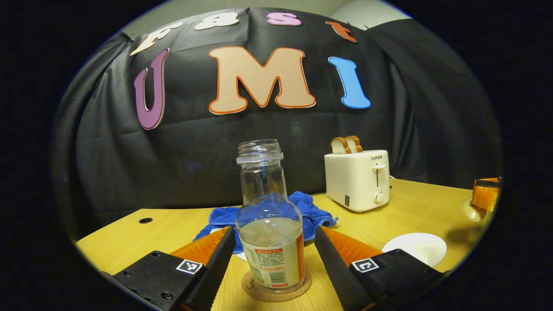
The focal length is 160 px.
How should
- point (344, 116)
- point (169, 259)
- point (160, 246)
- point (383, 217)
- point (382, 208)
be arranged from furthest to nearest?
point (344, 116) > point (382, 208) > point (383, 217) > point (160, 246) > point (169, 259)

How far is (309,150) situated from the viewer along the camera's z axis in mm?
495

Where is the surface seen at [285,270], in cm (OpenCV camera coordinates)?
(0.8, 11.6, 10.0)

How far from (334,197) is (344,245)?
1.145ft

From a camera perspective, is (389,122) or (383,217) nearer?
(383,217)

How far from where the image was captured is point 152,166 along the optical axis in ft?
1.33

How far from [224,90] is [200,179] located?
1.095ft

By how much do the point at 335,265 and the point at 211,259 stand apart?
3.53 inches

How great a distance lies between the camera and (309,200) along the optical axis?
320 mm

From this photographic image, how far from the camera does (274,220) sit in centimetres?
11.0

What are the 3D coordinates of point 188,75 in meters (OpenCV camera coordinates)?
(-0.304, -0.325, 0.403)

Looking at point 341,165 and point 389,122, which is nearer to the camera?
point 341,165

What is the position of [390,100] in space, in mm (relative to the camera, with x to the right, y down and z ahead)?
(574, -327, 566)

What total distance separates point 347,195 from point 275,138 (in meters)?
0.28

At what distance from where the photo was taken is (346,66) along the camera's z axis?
519 mm

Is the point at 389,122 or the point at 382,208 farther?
the point at 389,122

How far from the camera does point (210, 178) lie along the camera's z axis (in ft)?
1.46

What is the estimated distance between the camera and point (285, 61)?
461mm

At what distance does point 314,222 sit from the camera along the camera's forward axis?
9.43 inches

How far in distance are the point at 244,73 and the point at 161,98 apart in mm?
285

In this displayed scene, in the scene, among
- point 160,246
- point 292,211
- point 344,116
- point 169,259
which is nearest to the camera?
point 169,259

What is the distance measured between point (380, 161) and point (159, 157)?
2.135 ft

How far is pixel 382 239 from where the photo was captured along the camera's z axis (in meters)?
0.18
